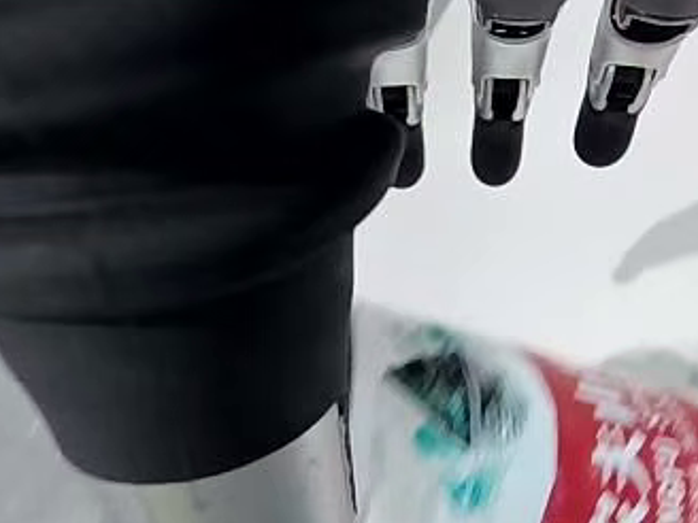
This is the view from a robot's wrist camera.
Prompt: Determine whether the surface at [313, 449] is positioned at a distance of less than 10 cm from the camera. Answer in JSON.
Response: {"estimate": true}

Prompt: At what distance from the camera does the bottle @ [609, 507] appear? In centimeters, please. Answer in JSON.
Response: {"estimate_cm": 12.0}

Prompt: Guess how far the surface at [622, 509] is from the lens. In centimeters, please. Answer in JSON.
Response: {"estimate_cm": 12.1}

